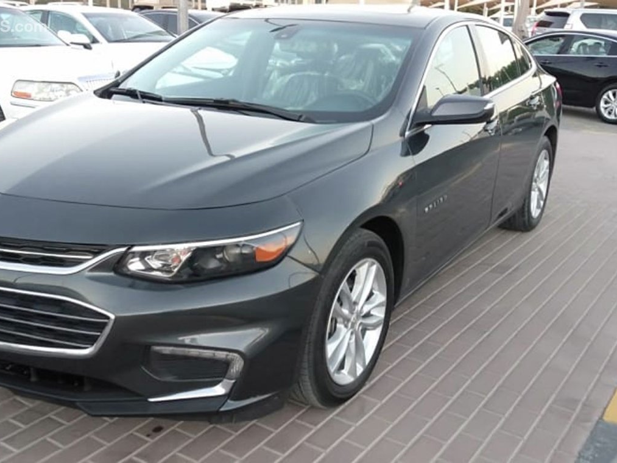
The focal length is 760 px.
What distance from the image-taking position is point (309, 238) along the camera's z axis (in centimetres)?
289

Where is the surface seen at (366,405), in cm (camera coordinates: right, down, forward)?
(26, 78, 342)

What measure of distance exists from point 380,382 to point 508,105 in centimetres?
233

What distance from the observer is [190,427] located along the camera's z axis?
3.15 meters

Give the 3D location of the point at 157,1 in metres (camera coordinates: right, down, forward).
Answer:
(-4.81, -7.32, 24.03)

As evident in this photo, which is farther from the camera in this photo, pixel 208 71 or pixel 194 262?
pixel 208 71

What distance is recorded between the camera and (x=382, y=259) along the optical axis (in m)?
3.43

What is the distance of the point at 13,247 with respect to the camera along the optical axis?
8.75 feet

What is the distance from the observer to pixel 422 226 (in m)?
3.78

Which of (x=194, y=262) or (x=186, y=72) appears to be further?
(x=186, y=72)

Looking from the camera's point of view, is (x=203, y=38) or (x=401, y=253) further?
(x=203, y=38)

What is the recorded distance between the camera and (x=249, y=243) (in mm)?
2723

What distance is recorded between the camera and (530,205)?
6.09m

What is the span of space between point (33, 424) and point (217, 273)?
1.12m

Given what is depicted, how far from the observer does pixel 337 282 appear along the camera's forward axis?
3069 mm

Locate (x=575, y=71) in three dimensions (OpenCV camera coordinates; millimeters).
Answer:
(4713, -2821, 13576)

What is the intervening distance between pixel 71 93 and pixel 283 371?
5469mm

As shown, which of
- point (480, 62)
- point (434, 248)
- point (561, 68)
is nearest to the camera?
point (434, 248)

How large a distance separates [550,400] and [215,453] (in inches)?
63.7

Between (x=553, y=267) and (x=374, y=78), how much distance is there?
2341 mm

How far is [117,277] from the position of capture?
261 centimetres

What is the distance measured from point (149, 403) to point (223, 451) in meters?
0.46

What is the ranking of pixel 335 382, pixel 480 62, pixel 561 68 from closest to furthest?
pixel 335 382 < pixel 480 62 < pixel 561 68
